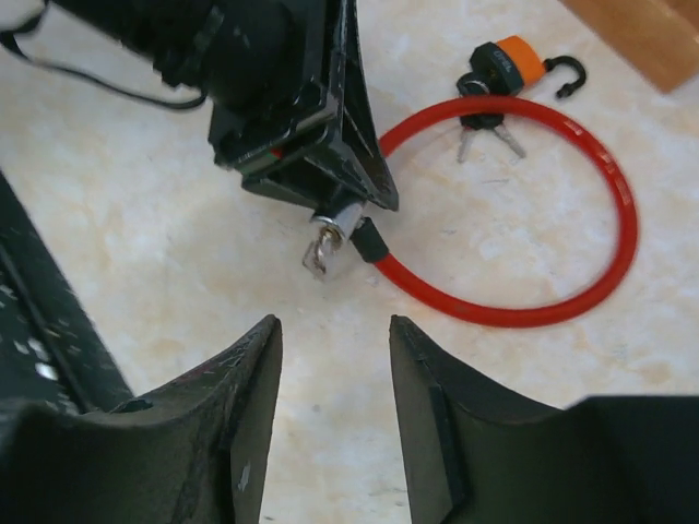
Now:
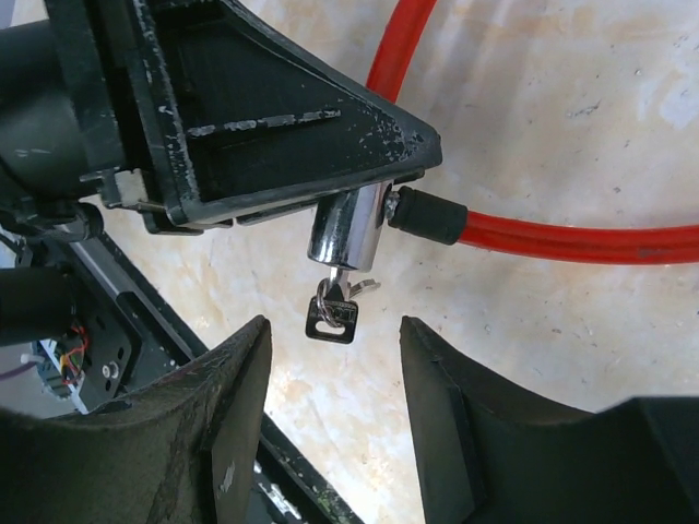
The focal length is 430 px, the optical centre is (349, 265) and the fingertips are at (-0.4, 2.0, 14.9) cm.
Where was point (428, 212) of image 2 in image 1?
[374, 238]
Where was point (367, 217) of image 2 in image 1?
[351, 220]
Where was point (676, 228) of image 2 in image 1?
[476, 304]
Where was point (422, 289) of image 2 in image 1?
[319, 297]
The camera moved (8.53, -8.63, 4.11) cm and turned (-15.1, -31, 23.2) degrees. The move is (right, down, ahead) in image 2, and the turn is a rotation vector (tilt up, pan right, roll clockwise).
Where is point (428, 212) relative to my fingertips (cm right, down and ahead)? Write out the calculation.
In image 1: (374, 238)
Lens distortion: small
With the camera's turn undone = (374, 238) rotated by (15.1, 31, -23.2) degrees = (601, 36)
Parallax in y = 36 - 212 = -176 px
Pixels from centre = 36 - 265 = -229 px
Depth = (focal length * move down - pixels from centre * move ahead) / parallax = (430 * (-8.63) - (-229) * 4.11) / (-176) = (-3710.9 - (-941.19)) / (-176) = -2769.71 / (-176) = 15.7 cm
Right of the camera = (x - centre x) * depth / focal length = (428 - 349) * 15.7 / 430 = 2.9 cm
Down from the camera = (y - centre y) * depth / focal length = (212 - 265) * 15.7 / 430 = -1.9 cm
From the fingertips = (right, down, depth) - fingertips = (2.9, -1.9, 15.7) - (-0.4, 2.0, 14.9) = (3.3, -3.9, 0.8) cm
Between the fingers? no
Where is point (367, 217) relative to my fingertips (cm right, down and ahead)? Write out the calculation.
In image 1: (351, 220)
Lens distortion: small
With the camera's turn undone = (351, 220) rotated by (15.1, 31, -23.2) degrees = (562, 31)
Parallax in x = 562 - 367 = 195 px
Pixels from centre = 562 - 349 = 213 px
Depth = (focal length * move right - pixels from centre * move ahead) / parallax = (430 * 8.53 - 213 * 4.11) / 195 = (3667.9 - 875.43) / 195 = 2792.47 / 195 = 14.3 cm
Right of the camera = (x - centre x) * depth / focal length = (367 - 349) * 14.3 / 430 = 0.6 cm
Down from the camera = (y - centre y) * depth / focal length = (217 - 265) * 14.3 / 430 = -1.6 cm
From the fingertips = (right, down, depth) - fingertips = (0.6, -1.6, 14.3) - (-0.4, 2.0, 14.9) = (1.0, -3.6, -0.6) cm
Between the fingers? no
